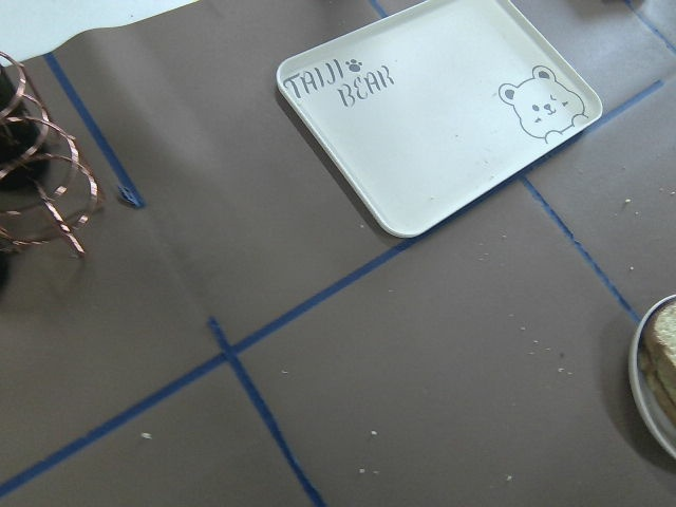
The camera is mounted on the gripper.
Give the depth of the spot at pixel (426,387) relative to the camera.
(1) 488 millimetres (2) 986 millimetres

1

Give the depth of the spot at pixel (201,44) relative to the camera.
(1) 2034 millimetres (2) 314 millimetres (3) 1091 millimetres (4) 585 millimetres

4

Give the depth of the spot at pixel (338,351) relative to the camera.
(1) 483 millimetres (2) 811 millimetres (3) 1360 millimetres

1

Give the depth of the spot at pixel (281,98) relative to the camera.
(1) 579 millimetres (2) 304 millimetres

1

Give the depth of the spot at pixel (419,68) relative to the camera.
(1) 1956 millimetres (2) 925 millimetres (3) 1345 millimetres (4) 636 millimetres

4

Give the depth of the spot at pixel (474,280) relative to the camera.
(1) 785 millimetres (2) 542 millimetres (3) 1137 millimetres (4) 1646 millimetres

2

camera to the spot at pixel (509,320) distance pls
(1) 533 millimetres (2) 249 millimetres

1

So how far is the spot at pixel (281,98) from the spot at pixel (419,68)?
(1) 101 millimetres (2) 360 millimetres (3) 191 millimetres

3

